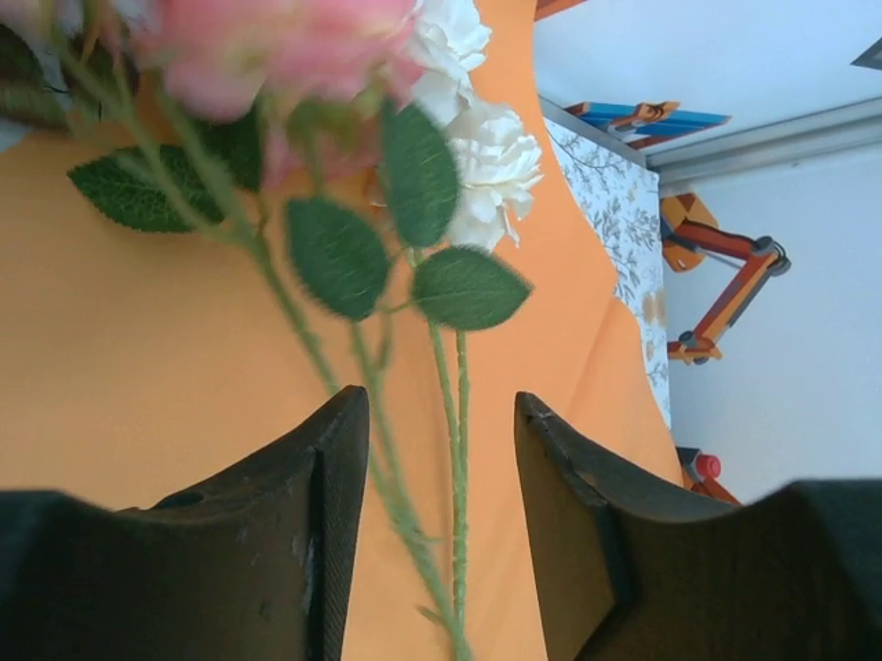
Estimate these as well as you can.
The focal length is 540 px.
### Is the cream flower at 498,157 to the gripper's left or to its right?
right

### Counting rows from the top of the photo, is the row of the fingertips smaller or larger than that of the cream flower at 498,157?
larger

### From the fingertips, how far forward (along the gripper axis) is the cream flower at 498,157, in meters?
roughly 0.108 m

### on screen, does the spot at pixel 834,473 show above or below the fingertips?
below

